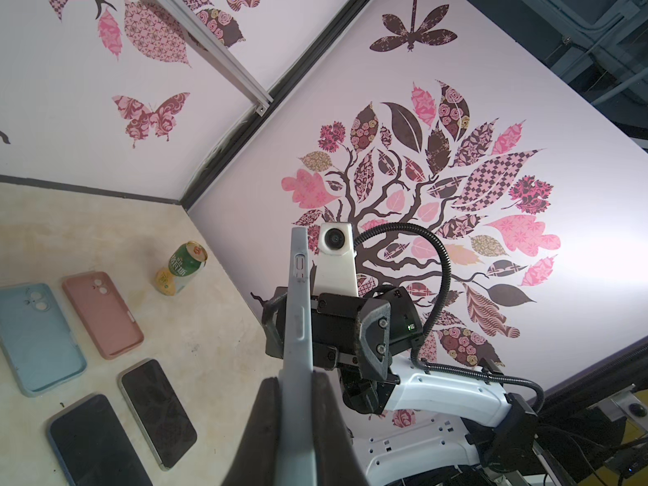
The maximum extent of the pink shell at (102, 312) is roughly 15.5 centimetres.
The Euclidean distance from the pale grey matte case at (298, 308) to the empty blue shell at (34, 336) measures 45.1 centimetres.
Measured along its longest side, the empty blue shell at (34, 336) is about 15.2 centimetres.
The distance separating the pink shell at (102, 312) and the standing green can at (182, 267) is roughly 15.6 centimetres.
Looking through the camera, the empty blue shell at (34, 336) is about 38.1 centimetres away.
